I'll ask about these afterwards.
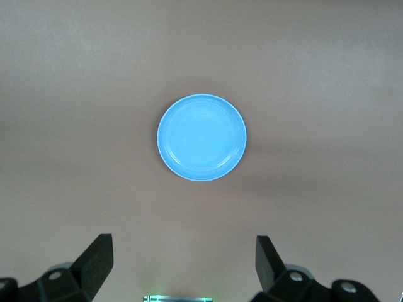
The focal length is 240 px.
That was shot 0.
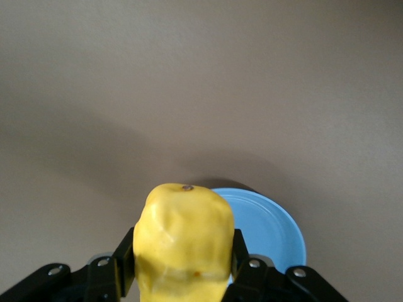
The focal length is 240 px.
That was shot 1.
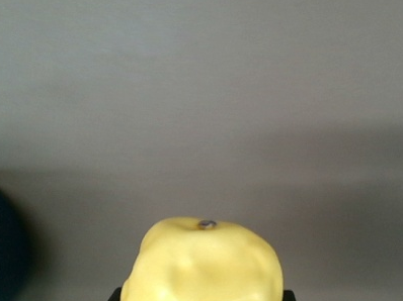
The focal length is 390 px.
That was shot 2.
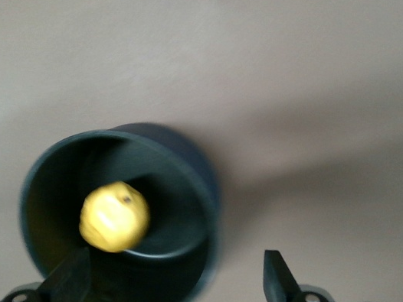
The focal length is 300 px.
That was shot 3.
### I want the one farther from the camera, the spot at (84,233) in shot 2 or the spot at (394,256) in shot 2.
the spot at (84,233) in shot 2

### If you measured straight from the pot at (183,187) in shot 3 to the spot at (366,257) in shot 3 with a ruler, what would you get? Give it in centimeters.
around 19.7 centimeters

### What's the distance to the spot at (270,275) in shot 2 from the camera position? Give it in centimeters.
around 13.3 centimeters

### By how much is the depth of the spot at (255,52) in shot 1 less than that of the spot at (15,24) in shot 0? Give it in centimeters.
21.0 centimeters

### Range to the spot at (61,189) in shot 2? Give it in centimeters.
around 36.3 centimeters

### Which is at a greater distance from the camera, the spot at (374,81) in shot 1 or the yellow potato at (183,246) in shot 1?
the spot at (374,81) in shot 1

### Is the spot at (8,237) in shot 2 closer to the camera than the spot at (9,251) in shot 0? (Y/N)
Y

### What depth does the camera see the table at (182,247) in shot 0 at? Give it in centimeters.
around 63.6 centimeters

